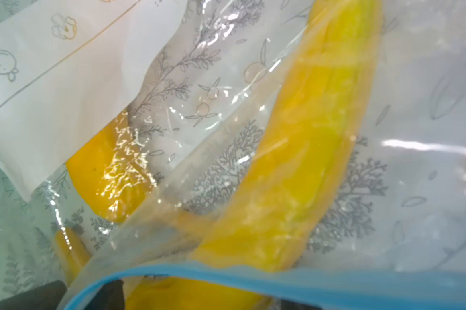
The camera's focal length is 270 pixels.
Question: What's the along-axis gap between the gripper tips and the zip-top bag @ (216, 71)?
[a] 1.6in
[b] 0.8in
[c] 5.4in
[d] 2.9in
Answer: [d]

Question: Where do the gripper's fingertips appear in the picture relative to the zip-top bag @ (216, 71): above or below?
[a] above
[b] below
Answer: [b]

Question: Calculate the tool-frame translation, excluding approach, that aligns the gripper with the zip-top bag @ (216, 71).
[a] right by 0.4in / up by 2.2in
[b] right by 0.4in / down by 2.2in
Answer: [a]

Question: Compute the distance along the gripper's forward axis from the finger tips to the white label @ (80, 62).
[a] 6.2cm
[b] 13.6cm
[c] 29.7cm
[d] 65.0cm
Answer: [a]

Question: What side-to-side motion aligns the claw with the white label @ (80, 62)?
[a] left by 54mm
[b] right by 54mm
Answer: [a]

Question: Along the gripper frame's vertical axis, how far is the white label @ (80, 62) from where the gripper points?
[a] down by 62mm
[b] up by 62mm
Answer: [b]

